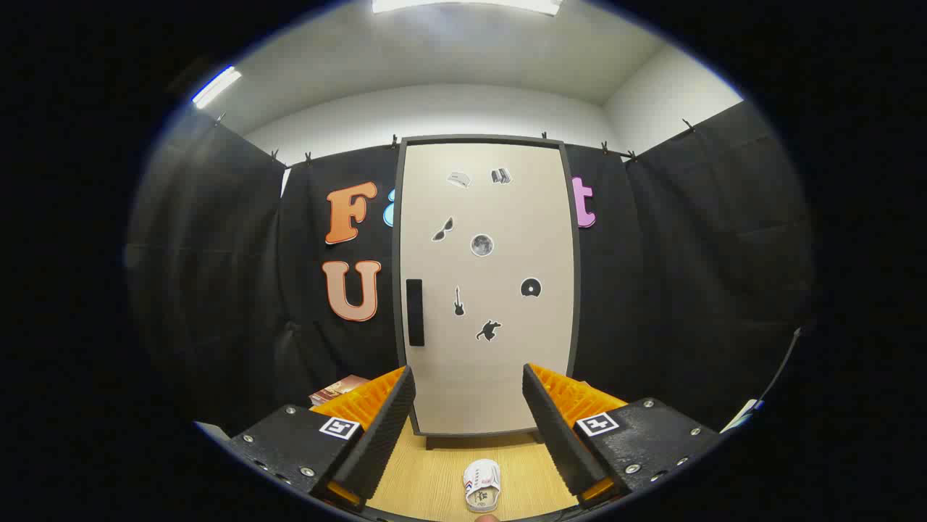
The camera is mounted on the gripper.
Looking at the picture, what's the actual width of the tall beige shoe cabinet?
~13.5 in
